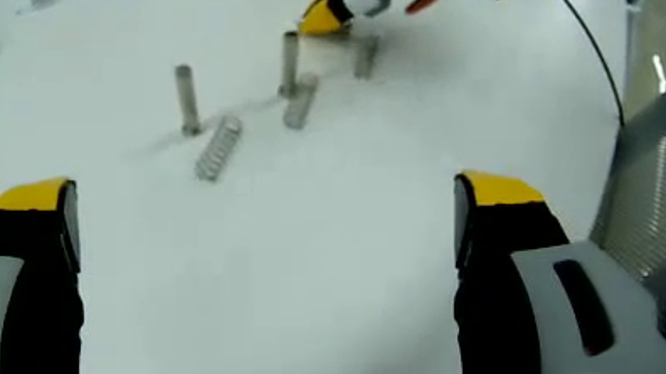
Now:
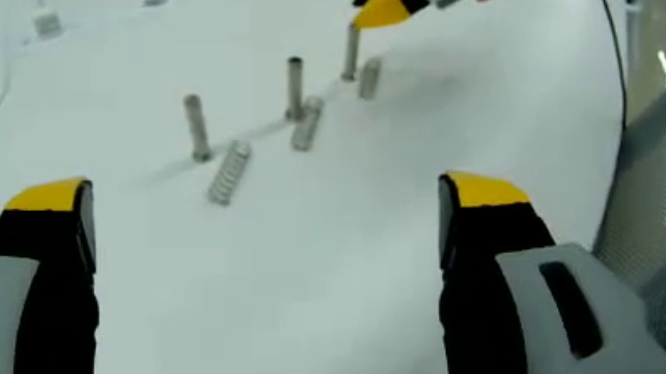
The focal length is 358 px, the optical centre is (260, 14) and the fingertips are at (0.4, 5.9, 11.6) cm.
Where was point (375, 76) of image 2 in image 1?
[372, 56]
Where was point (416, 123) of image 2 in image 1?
[412, 107]
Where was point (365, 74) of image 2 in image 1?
[362, 53]
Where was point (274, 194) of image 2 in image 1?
[265, 172]
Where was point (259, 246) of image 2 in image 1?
[249, 226]
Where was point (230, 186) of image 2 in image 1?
[220, 161]
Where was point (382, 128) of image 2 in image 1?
[377, 110]
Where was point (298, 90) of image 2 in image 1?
[293, 66]
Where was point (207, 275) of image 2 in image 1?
[194, 254]
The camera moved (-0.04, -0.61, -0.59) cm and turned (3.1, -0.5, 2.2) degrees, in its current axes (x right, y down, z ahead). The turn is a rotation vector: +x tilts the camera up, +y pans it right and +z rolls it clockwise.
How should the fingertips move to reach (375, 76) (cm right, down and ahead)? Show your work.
In image 1: (372, 56)
Lens distortion: small
With the camera's turn undone = (372, 56) rotated by (-3.1, 0.5, -2.2) degrees = (378, 71)
Disparity in y = 71 - 76 = -5 px, too small to triangulate
Depth ≈ 33.0 cm
Right of the camera ≈ 11.2 cm
Down from the camera ≈ 6.0 cm
From the fingertips = (right, down, depth) - fingertips = (11.2, 6.0, 33.0) - (0.4, 5.9, 11.6) = (10.8, 0.1, 21.4) cm
Would the fingertips close on that exact spot? no
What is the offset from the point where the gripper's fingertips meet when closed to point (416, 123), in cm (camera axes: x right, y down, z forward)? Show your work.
In image 1: (412, 107)
Lens distortion: too large to triangulate
Depth ≈ 27.7 cm
Right of the camera ≈ 13.4 cm
Down from the camera ≈ 9.4 cm
From the fingertips = (right, down, depth) - fingertips = (13.4, 9.4, 27.7) - (0.4, 5.9, 11.6) = (13.0, 3.5, 16.1) cm
Would the fingertips close on that exact spot? no
